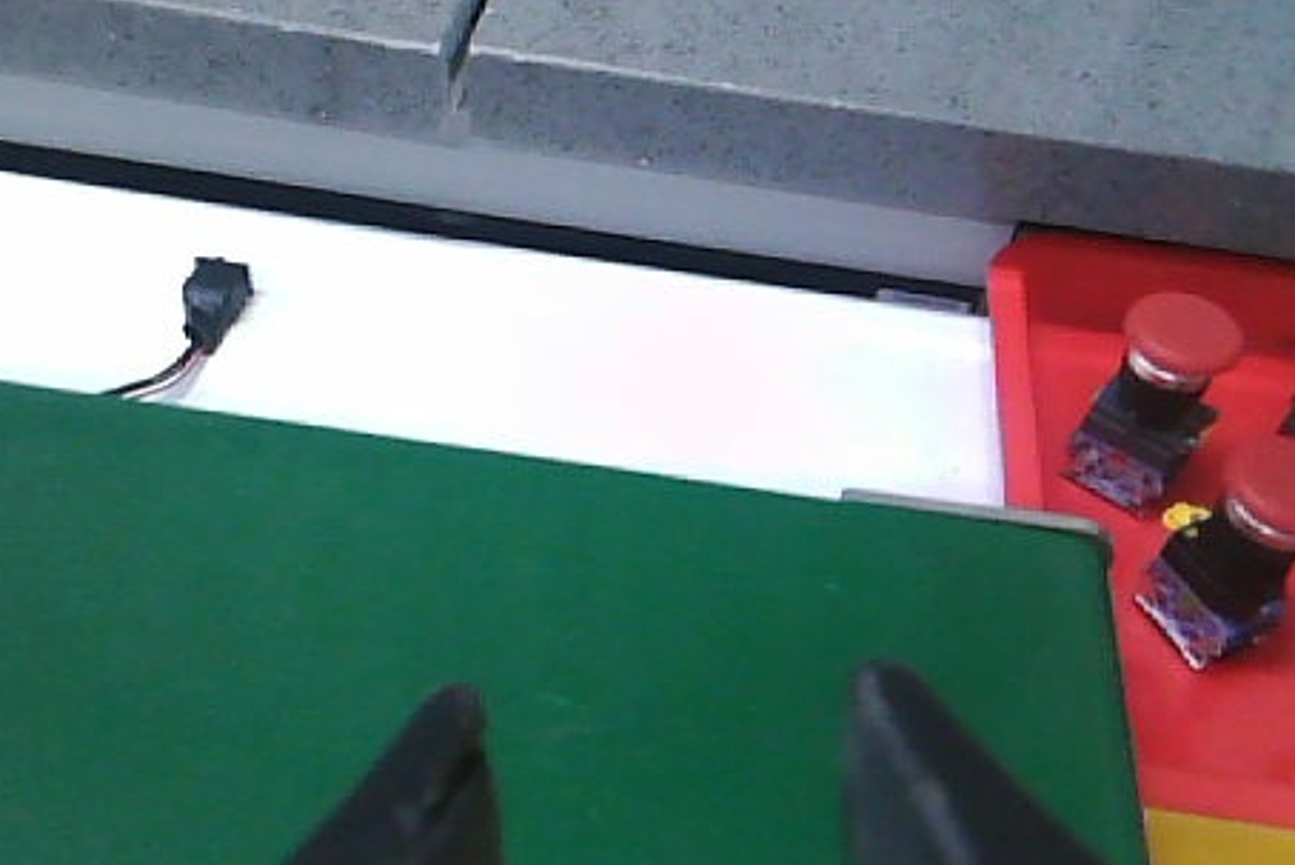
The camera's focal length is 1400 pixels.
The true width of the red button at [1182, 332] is 4 cm.
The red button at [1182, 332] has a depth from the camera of 46 cm.
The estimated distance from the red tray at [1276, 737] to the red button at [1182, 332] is 13 cm.
